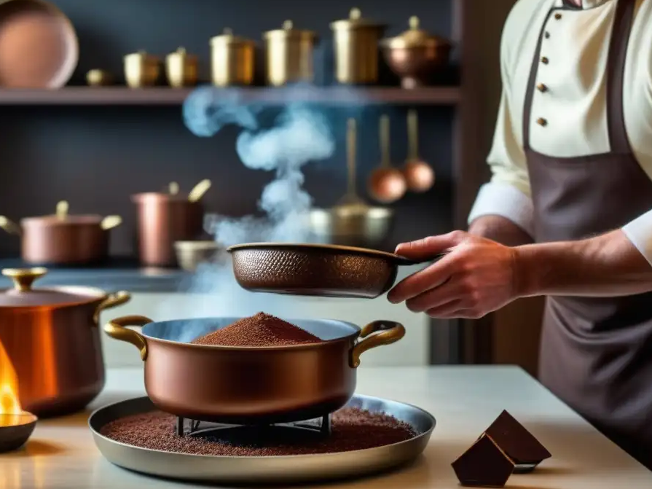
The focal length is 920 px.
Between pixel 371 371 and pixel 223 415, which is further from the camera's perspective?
pixel 371 371

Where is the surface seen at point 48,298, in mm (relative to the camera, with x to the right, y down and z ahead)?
(-405, 79, 1334)

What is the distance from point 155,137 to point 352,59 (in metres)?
0.84

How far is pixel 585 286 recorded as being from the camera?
1.39 meters

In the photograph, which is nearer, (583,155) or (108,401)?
(108,401)

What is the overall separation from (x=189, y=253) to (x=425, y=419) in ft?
6.17

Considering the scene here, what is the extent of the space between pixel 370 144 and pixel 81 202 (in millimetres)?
1130

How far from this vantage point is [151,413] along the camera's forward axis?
128 centimetres

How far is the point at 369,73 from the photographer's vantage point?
3194 millimetres

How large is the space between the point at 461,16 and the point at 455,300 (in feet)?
7.05

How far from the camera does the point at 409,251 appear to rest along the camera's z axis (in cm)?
120

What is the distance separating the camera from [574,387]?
69.6 inches

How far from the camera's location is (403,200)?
3531 mm

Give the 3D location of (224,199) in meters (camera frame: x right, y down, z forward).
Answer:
(-0.39, -0.17, 3.51)

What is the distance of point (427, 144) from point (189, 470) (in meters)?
2.68

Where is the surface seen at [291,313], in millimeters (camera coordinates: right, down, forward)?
(-109, 221, 2930)

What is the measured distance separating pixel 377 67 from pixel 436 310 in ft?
6.83

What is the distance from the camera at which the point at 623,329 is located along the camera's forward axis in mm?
1685

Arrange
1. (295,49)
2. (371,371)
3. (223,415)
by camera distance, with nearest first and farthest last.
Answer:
(223,415), (371,371), (295,49)

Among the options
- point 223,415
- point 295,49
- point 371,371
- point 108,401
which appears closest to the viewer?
point 223,415

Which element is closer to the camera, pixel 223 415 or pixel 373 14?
pixel 223 415

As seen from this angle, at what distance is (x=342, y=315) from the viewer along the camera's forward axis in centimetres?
294

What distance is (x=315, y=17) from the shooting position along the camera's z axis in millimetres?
3492
